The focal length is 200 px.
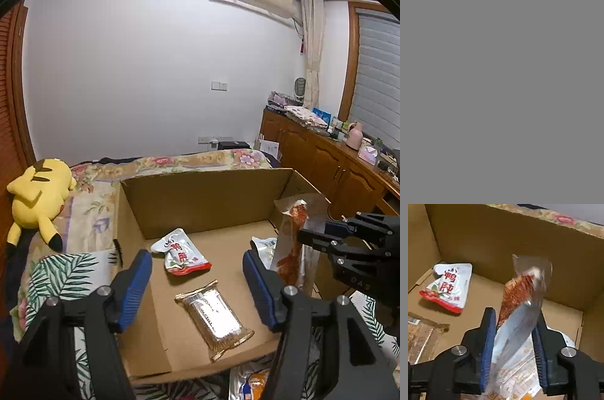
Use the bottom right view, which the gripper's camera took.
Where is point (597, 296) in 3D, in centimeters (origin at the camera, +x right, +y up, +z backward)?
(12.7, 0.4, -25.4)

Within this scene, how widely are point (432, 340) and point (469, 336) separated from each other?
0.519 feet

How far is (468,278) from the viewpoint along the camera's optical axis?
30.3cm

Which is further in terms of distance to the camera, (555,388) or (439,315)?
(439,315)

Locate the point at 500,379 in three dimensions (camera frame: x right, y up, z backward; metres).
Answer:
(-0.006, -0.085, -0.203)

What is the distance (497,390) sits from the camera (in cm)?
19.3

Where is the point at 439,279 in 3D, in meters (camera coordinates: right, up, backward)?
(-0.103, 0.032, -0.293)

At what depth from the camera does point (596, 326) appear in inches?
8.64

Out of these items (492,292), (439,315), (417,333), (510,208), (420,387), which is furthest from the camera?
(510,208)

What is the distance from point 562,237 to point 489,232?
9.9cm

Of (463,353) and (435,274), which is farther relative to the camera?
(435,274)

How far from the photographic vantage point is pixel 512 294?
12.5 cm

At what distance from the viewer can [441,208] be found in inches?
10.12

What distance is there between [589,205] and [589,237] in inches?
68.47

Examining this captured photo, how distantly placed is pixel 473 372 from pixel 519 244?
20.1 centimetres

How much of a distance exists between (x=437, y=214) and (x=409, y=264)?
0.290 ft

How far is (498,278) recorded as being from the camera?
0.307 m

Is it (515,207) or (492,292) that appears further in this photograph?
(515,207)

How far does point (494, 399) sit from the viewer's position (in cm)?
18.6

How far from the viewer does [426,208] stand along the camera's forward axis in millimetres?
264

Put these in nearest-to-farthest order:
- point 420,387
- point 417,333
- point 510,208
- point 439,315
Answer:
1. point 420,387
2. point 417,333
3. point 439,315
4. point 510,208

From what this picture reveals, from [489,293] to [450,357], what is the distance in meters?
0.222

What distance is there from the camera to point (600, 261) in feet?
0.703
